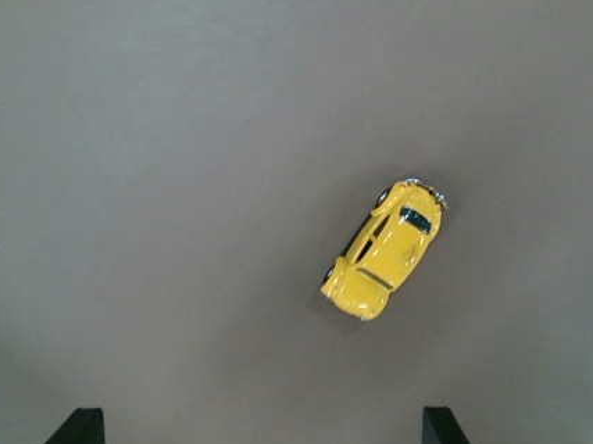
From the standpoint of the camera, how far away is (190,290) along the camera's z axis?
0.40m

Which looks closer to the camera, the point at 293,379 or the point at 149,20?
the point at 149,20

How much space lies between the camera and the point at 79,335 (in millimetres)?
405

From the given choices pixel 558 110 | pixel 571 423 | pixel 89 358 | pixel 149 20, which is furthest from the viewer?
pixel 571 423

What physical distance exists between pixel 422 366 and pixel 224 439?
16.8cm

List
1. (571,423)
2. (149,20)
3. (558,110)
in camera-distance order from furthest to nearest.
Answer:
(571,423) → (558,110) → (149,20)

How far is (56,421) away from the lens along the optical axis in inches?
16.58

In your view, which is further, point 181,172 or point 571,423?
point 571,423

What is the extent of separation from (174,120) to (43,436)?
27.1 cm

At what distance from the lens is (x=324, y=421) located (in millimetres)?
432

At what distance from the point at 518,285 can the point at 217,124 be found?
0.26 meters

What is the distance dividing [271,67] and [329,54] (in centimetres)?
4.1

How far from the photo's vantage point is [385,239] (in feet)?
1.20

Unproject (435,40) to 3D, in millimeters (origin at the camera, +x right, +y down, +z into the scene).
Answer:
(95, -125, 367)

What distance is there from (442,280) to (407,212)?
0.08 m

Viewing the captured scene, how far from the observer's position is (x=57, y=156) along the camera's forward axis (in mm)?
373

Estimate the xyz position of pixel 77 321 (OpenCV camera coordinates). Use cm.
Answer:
(-16.4, 7.4, 40.2)

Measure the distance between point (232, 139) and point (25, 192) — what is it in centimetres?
15.1

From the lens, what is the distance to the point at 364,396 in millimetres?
429

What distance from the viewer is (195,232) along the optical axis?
391 millimetres

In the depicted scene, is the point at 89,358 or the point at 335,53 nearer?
the point at 335,53

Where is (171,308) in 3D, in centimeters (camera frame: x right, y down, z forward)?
(-9.3, 6.5, 40.4)

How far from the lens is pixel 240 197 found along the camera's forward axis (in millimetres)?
386
